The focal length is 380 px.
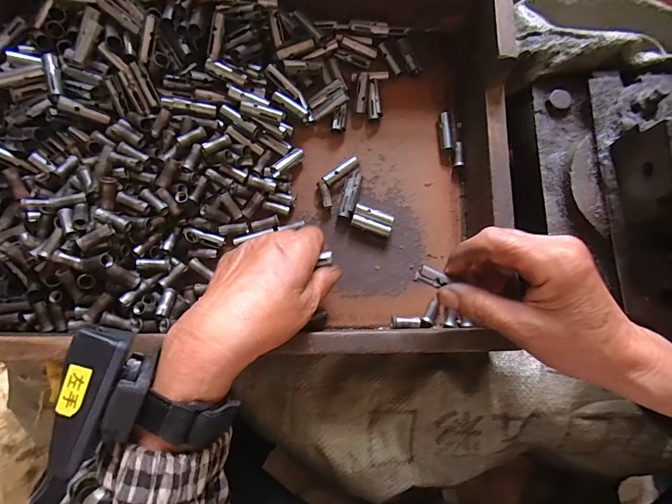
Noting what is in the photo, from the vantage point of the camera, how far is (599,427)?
0.33 metres

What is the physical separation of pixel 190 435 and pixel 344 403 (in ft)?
0.51

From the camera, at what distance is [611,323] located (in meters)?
0.22

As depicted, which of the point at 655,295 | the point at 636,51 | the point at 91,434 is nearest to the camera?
the point at 91,434

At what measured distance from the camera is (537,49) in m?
0.34

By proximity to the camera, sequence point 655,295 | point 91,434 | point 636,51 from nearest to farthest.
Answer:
1. point 91,434
2. point 655,295
3. point 636,51

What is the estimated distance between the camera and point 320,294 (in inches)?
10.89

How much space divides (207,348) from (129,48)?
27.1cm

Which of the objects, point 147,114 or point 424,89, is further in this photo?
point 424,89

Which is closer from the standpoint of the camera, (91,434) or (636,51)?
(91,434)

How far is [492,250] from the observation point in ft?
0.76

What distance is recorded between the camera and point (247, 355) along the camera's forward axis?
22.4 centimetres

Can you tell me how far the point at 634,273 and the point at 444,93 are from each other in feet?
0.76

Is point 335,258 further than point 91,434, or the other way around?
point 335,258

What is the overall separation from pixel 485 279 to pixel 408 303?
89 millimetres

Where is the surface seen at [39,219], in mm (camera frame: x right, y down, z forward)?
(-234, -26, 297)

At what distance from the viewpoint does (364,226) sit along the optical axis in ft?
1.12

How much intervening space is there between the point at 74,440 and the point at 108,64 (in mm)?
298

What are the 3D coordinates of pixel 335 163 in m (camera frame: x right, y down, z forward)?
(0.000, -0.086, 0.363)

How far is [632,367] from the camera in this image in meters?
0.22

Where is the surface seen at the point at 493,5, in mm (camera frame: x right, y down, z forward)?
(130, -203, 309)

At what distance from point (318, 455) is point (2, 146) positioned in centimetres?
37.3

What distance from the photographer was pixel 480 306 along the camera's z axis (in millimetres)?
238
